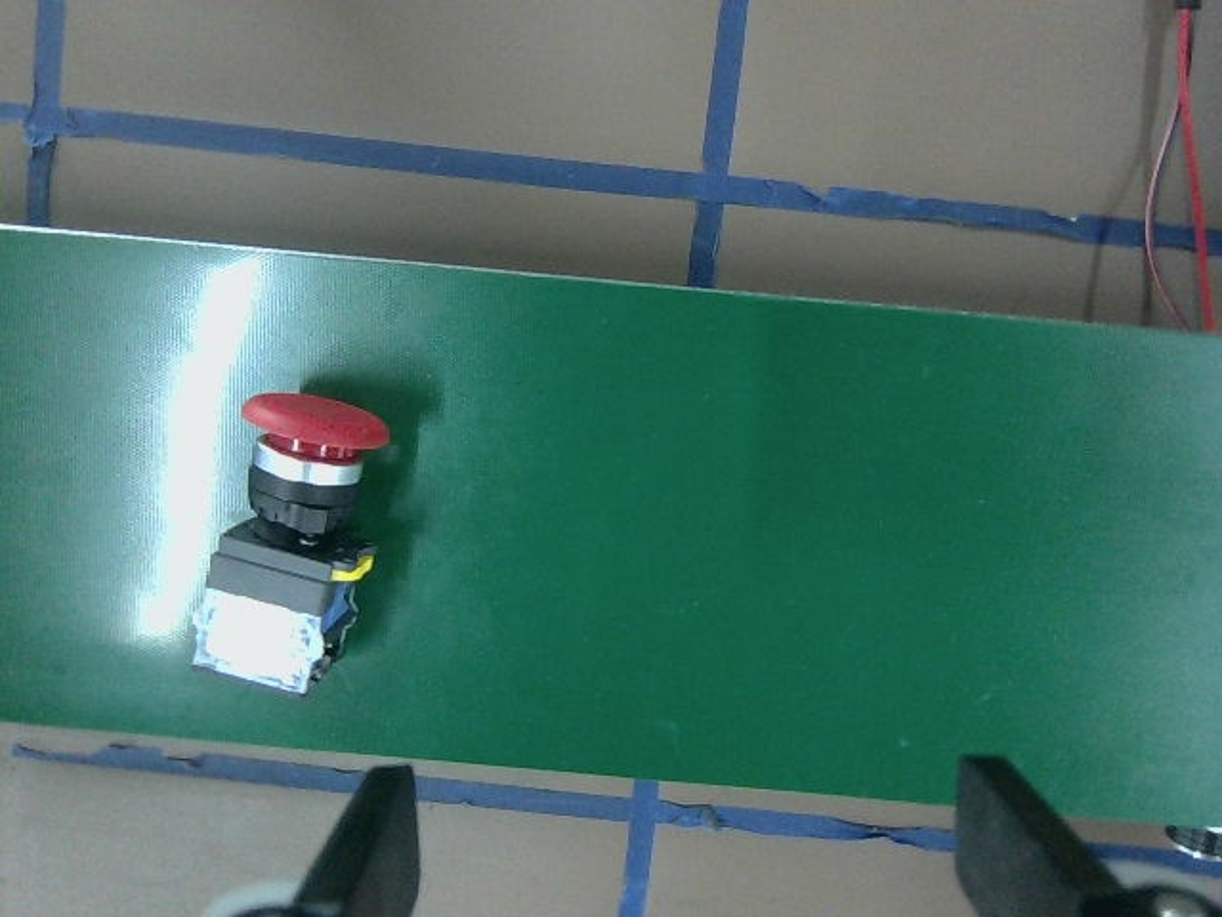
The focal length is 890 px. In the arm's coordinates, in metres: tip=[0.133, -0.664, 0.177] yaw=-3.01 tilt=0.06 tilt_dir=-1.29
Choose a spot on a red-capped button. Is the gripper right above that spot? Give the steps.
Red-capped button: pixel (308, 425)
Where the gripper would land: (659, 633)
Gap right in the picture: about -0.092 m
Gap up in the picture: about 0.065 m
Picture right, in the arm's axes = (cos(yaw), sin(yaw)) = (cos(-3.01), sin(-3.01)) = (-0.991, -0.131)
Picture up, in the arm's axes = (-sin(yaw), cos(yaw)) = (0.131, -0.991)
Move = gap right * picture right + gap up * picture up = -0.092 * (-0.991, -0.131) + 0.065 * (0.131, -0.991) = (0.100, -0.052) m
New position = tip + move = (0.133, -0.664) + (0.100, -0.052) = (0.233, -0.716) m
Distance to move = sqrt(0.100^2 + (-0.052)^2) = 0.113 m
Lined up (within 0.02 m)? 0.113 >= 0.02, so no
